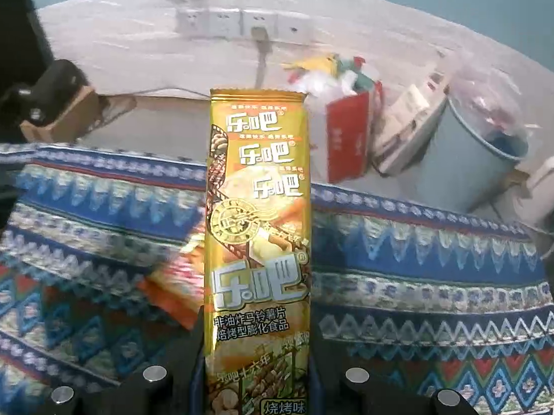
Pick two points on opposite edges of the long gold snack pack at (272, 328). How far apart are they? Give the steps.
Physical size ~ 3.2 cm
Edge pixels: (205, 328), (309, 329)
Apparent size = sqrt((309 - 205)**2 + (329 - 328)**2) = 104 px
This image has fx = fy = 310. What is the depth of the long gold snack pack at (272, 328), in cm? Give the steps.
Distance = focal length * physical size / apparent size = 310 * 3.2 / 104 = 9.5 cm
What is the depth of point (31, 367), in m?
0.204
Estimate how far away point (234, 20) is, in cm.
62.3
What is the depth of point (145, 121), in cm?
87.9
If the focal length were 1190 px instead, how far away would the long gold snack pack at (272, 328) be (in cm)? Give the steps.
Distance = focal length * physical size / apparent size = 1190 * 3.2 / 104 = 36.6 cm
